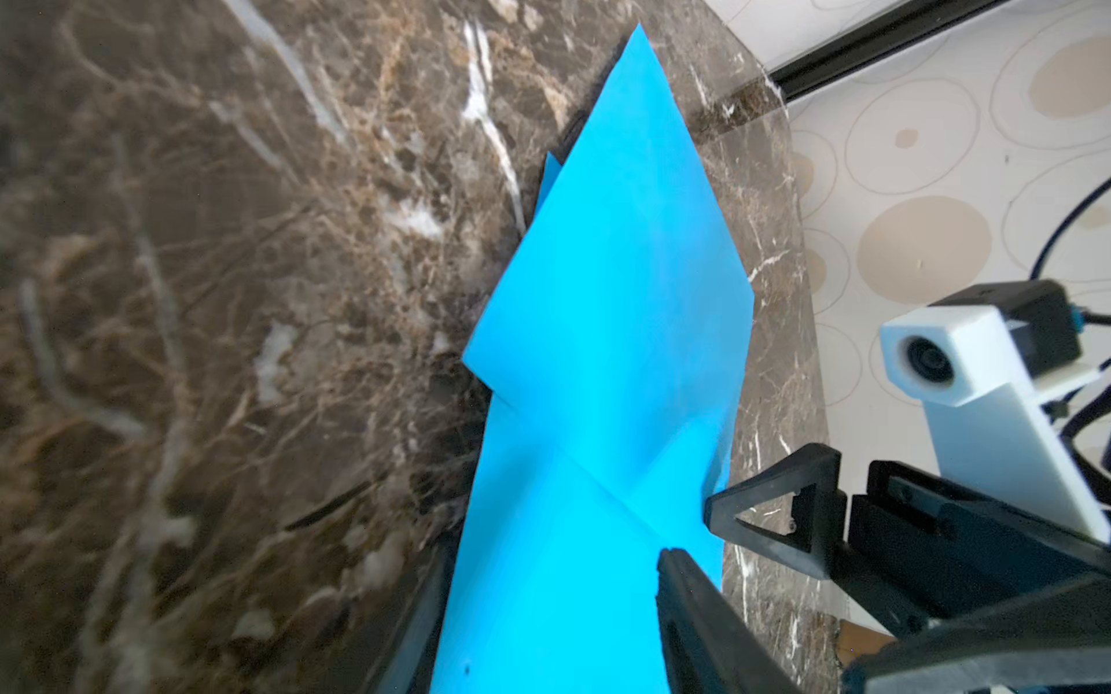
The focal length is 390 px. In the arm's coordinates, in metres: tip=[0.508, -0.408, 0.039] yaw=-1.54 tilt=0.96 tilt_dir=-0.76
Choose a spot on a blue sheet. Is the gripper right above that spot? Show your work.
Blue sheet: pixel (607, 350)
Going straight down, the gripper lands at: (494, 544)
Error right in the picture ~ 0.054 m
Error up in the picture ~ 0.057 m
Picture right, in the arm's axes = (cos(yaw), sin(yaw)) = (cos(-1.54), sin(-1.54)) = (0.031, -1.000)
Picture up, in the arm's axes = (-sin(yaw), cos(yaw)) = (1.000, 0.031)
Move = error right * picture right + error up * picture up = 0.054 * (0.031, -1.000) + 0.057 * (1.000, 0.031) = (0.059, -0.052) m
Target = tip + move = (0.508, -0.408) + (0.059, -0.052) = (0.567, -0.460) m
Distance to move = sqrt(0.059**2 + (-0.052)**2) = 0.079 m
Lined up (within 0.02 m)? 0.079 >= 0.02, so no
